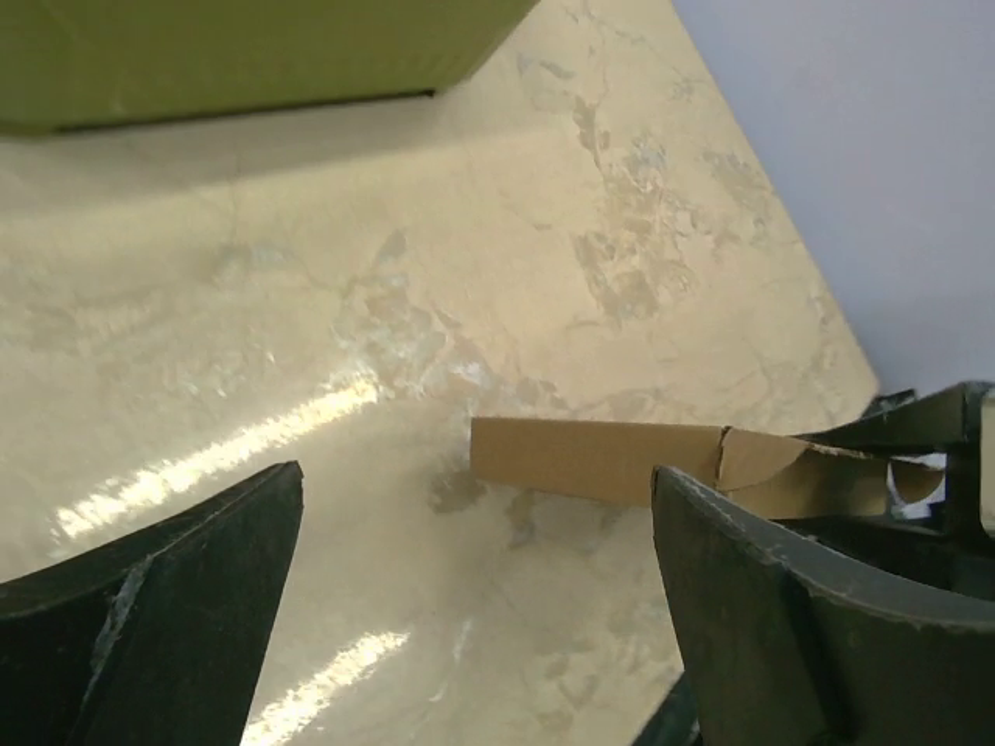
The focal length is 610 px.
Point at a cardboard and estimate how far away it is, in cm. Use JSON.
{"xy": [599, 465], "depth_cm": 24.2}
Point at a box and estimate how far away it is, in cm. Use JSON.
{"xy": [87, 62], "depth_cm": 23.1}
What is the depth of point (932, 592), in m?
0.076
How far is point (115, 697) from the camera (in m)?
0.076
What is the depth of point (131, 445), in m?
0.256
